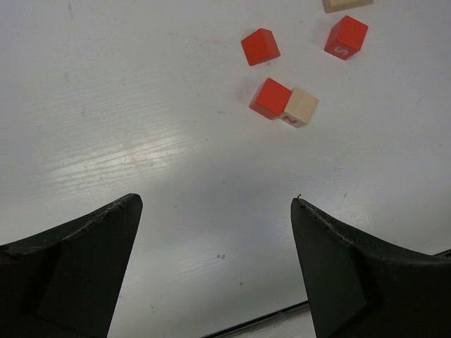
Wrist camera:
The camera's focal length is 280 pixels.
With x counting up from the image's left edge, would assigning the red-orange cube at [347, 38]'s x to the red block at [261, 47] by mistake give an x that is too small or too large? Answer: too large
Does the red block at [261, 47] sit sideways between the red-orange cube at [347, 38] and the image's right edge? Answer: no
